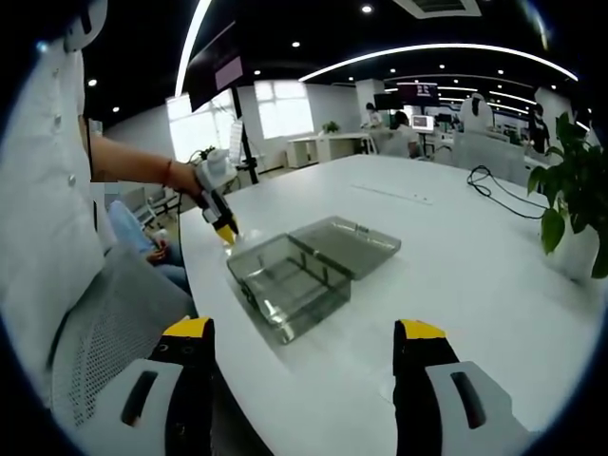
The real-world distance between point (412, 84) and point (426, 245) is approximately 278 centimeters.
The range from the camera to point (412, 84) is 183 centimeters.
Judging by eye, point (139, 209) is 208 centimeters from the camera.
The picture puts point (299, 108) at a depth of 501 centimeters.
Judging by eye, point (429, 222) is 38 centimeters from the camera.
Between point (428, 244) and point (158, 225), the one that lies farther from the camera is point (158, 225).
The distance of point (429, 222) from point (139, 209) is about 310 centimeters.
